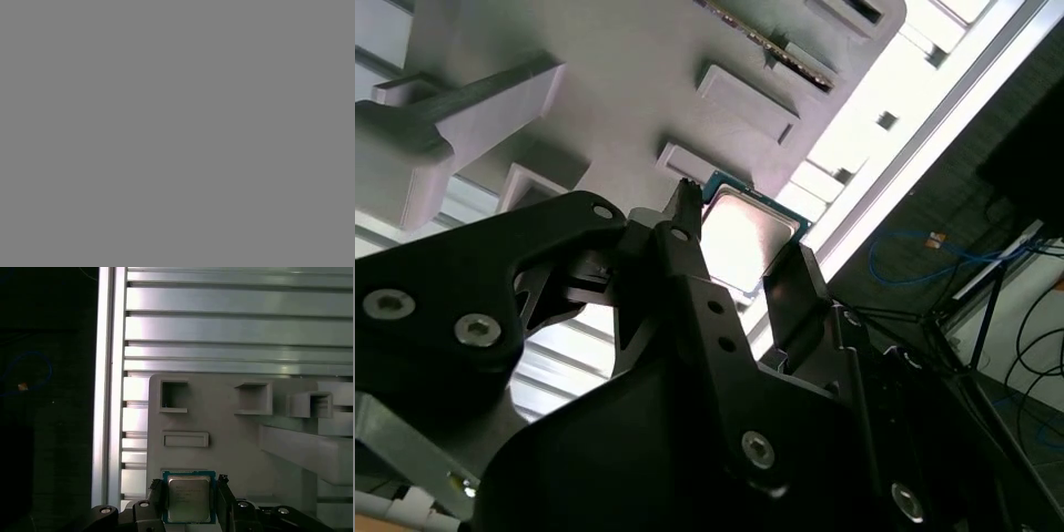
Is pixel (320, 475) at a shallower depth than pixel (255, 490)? yes
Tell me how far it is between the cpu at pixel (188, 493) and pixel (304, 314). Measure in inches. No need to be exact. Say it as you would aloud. eleven inches
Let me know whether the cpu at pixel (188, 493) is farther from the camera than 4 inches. yes
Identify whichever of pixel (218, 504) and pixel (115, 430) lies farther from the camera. pixel (115, 430)
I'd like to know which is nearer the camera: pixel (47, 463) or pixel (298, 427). pixel (298, 427)
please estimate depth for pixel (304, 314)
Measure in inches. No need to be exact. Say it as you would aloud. eleven inches
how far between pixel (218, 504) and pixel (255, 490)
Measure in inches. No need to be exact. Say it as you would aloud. six inches
